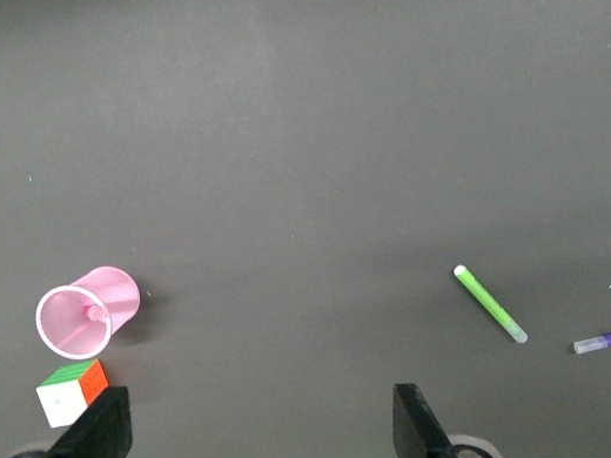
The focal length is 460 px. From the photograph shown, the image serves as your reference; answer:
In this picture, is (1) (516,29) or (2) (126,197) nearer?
(1) (516,29)

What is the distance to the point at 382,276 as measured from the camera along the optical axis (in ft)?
1.913

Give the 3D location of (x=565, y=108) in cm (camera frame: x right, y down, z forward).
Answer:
(29.9, -13.8, 53.3)

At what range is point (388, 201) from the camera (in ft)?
1.852

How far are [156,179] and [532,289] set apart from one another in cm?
49.3

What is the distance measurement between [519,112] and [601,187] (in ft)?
0.440

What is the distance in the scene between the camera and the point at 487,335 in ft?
1.938

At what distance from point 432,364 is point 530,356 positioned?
125mm

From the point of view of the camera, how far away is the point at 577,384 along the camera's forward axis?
597mm

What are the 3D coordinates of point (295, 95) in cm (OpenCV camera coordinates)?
(-1.2, -15.8, 54.4)

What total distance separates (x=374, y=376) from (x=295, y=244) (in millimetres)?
209

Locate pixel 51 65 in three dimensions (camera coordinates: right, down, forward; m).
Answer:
(-0.311, -0.201, 0.549)

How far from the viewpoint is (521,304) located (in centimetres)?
58.1

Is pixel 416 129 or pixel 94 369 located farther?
pixel 94 369

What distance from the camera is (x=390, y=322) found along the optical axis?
1.949ft

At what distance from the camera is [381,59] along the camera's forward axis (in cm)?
53.2

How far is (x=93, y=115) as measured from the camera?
0.559 m

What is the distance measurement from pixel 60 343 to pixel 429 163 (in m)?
0.489

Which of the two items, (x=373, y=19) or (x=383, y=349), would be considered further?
(x=383, y=349)

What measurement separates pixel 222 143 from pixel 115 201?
0.524 feet

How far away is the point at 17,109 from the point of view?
1.843ft
